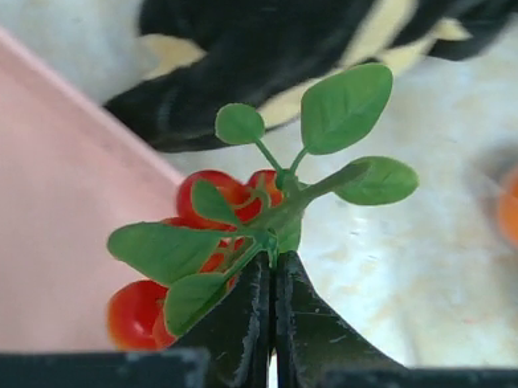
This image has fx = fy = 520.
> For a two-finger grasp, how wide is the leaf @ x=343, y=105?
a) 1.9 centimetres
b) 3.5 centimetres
a) 1.9 centimetres
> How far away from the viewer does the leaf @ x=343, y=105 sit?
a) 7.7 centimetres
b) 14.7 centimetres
b) 14.7 centimetres
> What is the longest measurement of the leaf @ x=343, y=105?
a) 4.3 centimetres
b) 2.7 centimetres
b) 2.7 centimetres
